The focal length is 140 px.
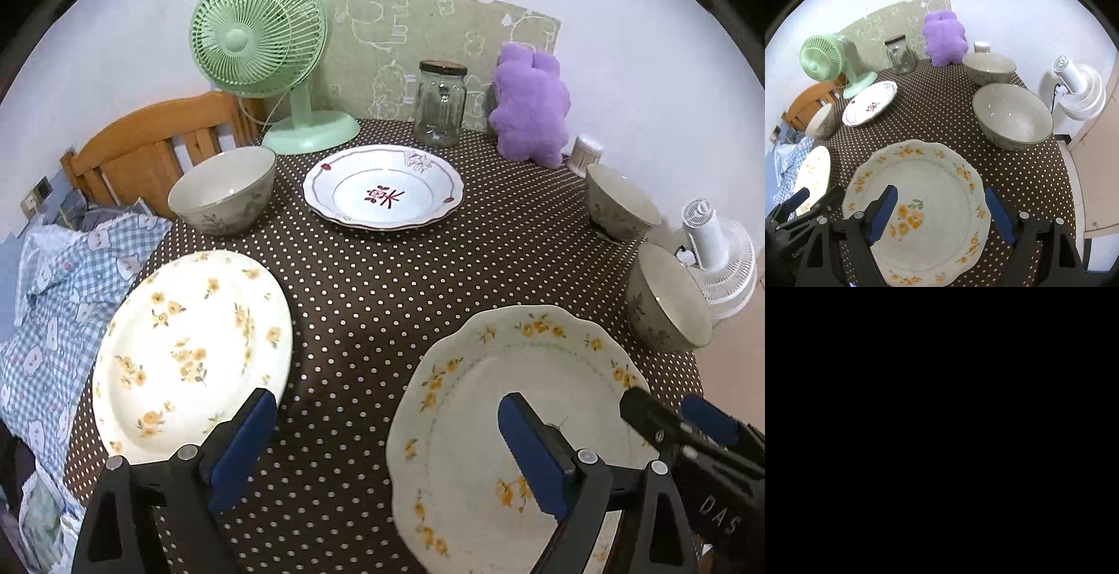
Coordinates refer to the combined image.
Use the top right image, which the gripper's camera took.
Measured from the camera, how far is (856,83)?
0.422 metres

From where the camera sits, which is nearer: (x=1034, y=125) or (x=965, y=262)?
(x=965, y=262)

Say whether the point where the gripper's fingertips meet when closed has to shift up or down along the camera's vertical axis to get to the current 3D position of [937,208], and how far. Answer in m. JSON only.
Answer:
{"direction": "down", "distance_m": 0.039}

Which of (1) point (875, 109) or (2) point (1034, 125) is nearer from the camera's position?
(2) point (1034, 125)

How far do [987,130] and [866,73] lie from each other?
0.582m

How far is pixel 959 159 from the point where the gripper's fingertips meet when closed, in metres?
0.056

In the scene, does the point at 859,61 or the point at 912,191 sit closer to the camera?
the point at 912,191

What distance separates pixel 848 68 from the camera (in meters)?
0.364

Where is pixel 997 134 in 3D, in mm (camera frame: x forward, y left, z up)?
(146, -65, 19)

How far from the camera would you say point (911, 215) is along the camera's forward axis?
0.173m

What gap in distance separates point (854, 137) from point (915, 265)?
0.984 feet

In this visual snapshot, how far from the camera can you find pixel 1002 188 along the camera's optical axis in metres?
0.180

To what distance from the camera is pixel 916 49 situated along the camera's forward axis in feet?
1.392

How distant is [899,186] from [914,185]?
2.5 cm

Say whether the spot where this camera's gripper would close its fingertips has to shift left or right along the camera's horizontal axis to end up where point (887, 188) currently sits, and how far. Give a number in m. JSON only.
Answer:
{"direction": "left", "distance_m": 0.044}

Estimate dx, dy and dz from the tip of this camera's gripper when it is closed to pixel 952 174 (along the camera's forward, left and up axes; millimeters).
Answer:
(53, -15, 5)

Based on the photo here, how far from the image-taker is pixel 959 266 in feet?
0.385

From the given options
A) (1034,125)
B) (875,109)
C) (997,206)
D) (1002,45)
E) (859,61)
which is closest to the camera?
(997,206)

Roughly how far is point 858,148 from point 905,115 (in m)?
0.128

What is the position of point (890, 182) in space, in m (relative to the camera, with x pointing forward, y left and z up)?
(0.199, 0.079, -0.049)

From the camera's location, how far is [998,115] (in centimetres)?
21.1

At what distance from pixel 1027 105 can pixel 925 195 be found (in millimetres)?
217

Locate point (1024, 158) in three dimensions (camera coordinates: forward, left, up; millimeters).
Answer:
(196, -138, -12)

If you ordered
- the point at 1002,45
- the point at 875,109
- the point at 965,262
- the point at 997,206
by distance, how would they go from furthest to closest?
1. the point at 1002,45
2. the point at 875,109
3. the point at 965,262
4. the point at 997,206

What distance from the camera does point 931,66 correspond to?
40.8 cm

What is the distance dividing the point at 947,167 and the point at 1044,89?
0.743 m

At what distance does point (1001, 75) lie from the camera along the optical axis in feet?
0.711
